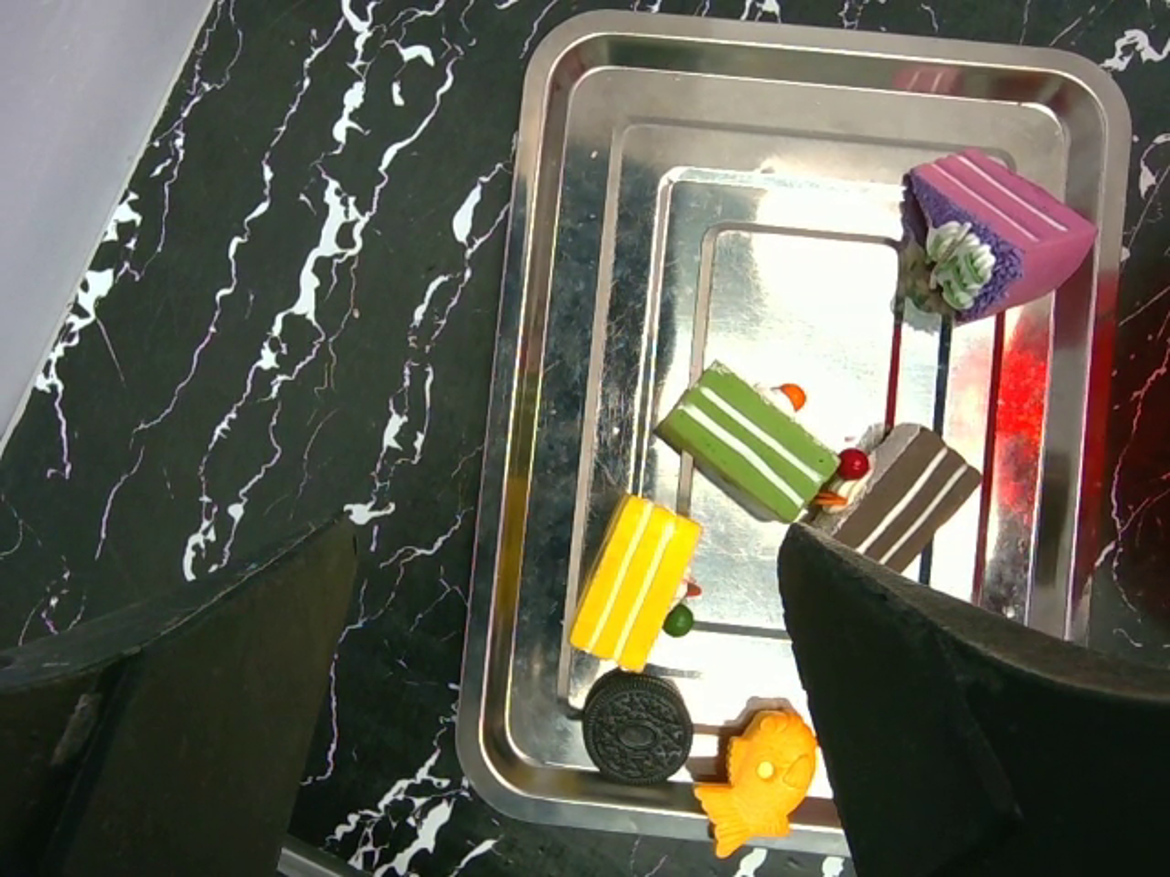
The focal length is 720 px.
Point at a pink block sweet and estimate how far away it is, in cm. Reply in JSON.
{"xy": [1006, 242], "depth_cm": 26.5}
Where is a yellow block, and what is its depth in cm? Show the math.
Pixel: (648, 549)
Endpoints: (601, 656), (664, 508)
Apparent span = √((664 - 601)² + (656 - 508)²) = 161 px
Actual span ≈ 6.3 cm
Distance = focal length × actual span / apparent span = 720 × 6.3 / 161 = 28.2 cm
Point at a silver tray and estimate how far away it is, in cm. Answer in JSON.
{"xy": [713, 165], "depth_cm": 31.4}
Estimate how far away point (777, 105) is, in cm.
31.4
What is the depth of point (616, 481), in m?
0.311
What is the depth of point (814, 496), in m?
0.282
